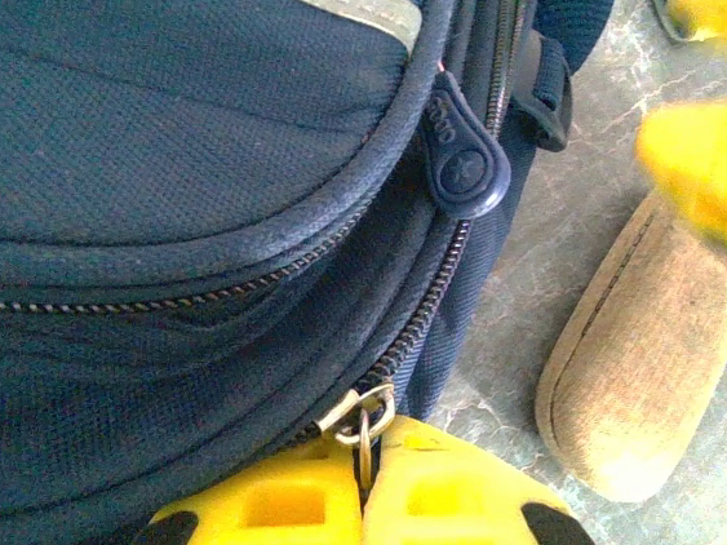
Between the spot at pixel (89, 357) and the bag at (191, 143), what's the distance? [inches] about 1.3 inches
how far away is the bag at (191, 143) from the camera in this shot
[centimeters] about 6.8 centimeters
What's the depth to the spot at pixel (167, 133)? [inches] about 2.6 inches
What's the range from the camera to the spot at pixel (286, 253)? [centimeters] about 7.1 centimeters
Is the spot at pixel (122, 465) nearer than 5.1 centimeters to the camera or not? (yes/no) no
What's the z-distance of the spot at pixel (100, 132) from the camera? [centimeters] about 6.4 centimeters
